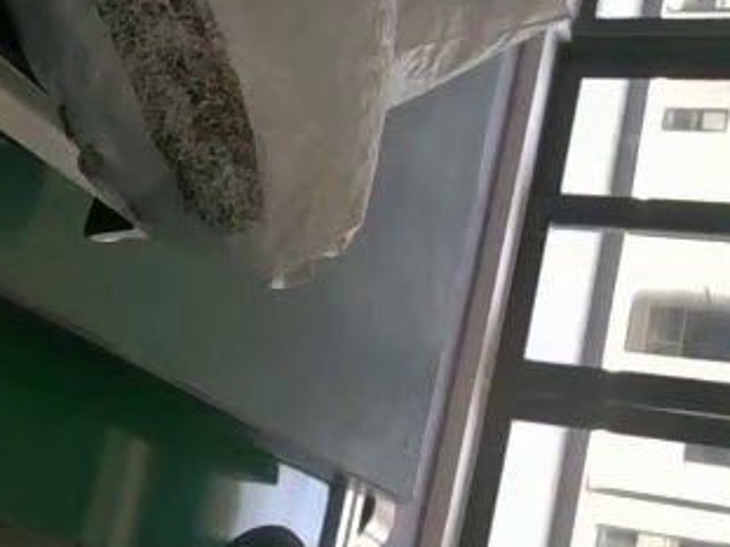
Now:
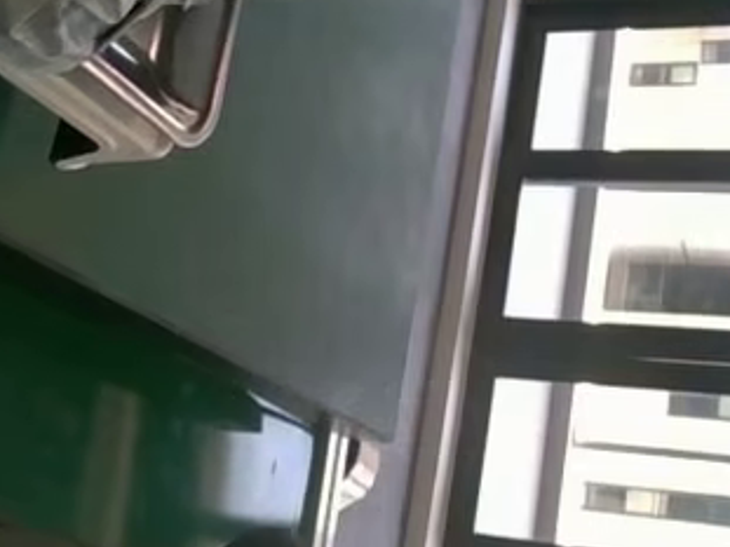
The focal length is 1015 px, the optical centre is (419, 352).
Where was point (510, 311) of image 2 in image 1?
[530, 353]
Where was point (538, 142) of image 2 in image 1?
[567, 185]
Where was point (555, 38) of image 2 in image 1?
[589, 83]
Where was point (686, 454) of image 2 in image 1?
[700, 505]
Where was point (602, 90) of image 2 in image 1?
[633, 136]
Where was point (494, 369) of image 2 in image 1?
[511, 412]
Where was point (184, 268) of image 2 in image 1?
[207, 331]
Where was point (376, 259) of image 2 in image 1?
[400, 317]
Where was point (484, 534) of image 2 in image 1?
out of view
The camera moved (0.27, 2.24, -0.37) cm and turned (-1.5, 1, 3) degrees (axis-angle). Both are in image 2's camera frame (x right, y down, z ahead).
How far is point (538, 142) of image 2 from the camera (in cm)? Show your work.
Same point in image 1: (567, 185)
Lens distortion: small
With the camera's turn undone = (567, 185) rotated by (1.5, -1, -3) degrees = (540, 151)
Disparity in y = 151 - 142 = 9 px, too small to triangulate
Estimated depth: about 314.8 cm
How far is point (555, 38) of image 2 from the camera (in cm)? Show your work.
Same point in image 1: (589, 83)
Lens distortion: small
With the camera's turn undone = (589, 83) rotated by (1.5, -1, -3) degrees = (557, 47)
Disparity in y = 47 - 38 = 9 px, too small to triangulate
Estimated depth: about 321.2 cm
